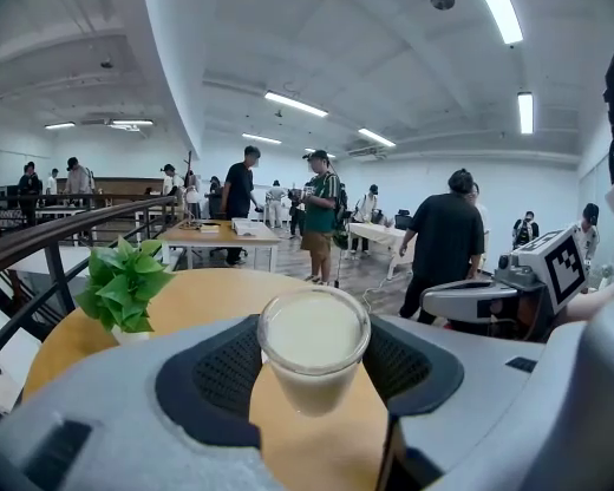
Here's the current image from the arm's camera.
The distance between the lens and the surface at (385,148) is 4.8 metres.
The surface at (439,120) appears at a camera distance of 3.3 metres.
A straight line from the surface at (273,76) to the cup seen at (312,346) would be 4.3 metres long.
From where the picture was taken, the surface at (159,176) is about 4.3 metres away.
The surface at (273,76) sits 2.6 metres from the camera.
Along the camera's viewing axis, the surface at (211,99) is 3.3 metres out.
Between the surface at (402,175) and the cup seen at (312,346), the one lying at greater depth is the surface at (402,175).
